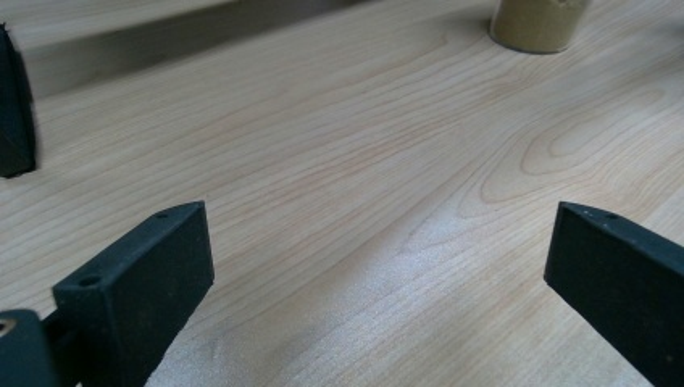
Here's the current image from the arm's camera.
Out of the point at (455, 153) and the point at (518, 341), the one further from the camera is the point at (455, 153).
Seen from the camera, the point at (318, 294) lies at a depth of 17.0 centimeters.
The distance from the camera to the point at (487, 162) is 23.5 centimeters.
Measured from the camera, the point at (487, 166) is 23.1 centimeters away.
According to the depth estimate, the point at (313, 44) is 35.4 centimeters from the camera.
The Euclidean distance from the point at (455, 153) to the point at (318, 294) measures 13.7 centimeters.
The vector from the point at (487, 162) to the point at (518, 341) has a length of 12.0 centimeters.
